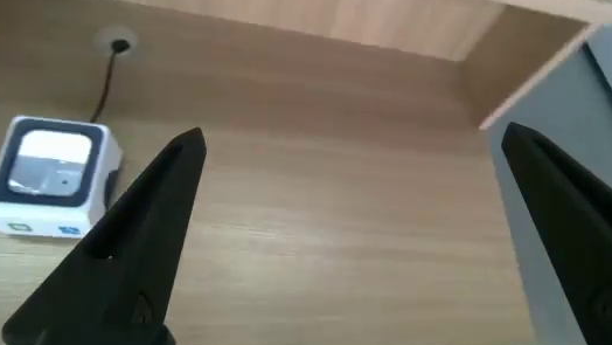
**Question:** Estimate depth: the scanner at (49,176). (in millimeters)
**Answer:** About 382 mm

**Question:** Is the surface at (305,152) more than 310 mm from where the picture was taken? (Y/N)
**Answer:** Y

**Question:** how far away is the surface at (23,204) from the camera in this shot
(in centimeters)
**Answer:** About 36.6 cm

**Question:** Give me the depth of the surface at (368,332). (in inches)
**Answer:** About 17.9 in

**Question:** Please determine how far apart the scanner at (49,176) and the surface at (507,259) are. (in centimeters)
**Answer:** About 58.0 cm

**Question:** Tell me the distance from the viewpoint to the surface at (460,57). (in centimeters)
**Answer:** About 64.1 cm

